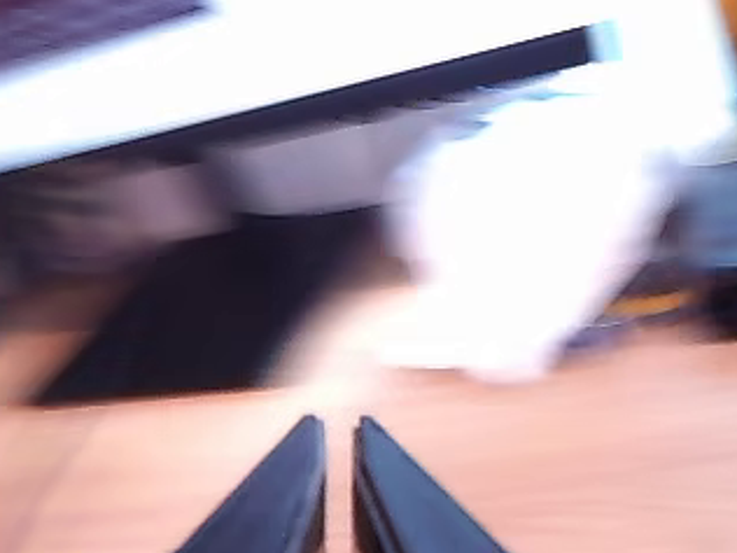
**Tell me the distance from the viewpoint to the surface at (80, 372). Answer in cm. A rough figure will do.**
Roughly 59 cm from the viewpoint.

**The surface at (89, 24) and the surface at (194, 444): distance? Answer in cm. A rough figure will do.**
I'd say 20 cm.

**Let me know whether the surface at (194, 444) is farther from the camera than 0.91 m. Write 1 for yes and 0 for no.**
0

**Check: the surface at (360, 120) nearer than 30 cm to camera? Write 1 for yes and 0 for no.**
0

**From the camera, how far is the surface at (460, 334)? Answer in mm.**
The camera is 471 mm from the surface at (460, 334).

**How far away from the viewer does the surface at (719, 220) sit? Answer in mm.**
That's 455 mm.

